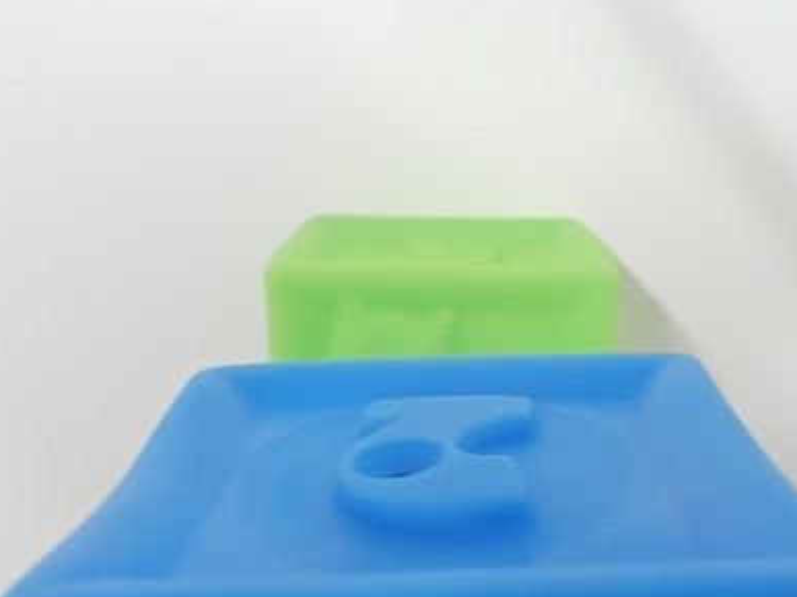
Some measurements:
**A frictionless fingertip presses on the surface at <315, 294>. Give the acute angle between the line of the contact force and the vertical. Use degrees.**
4

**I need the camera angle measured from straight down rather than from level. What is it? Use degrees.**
12

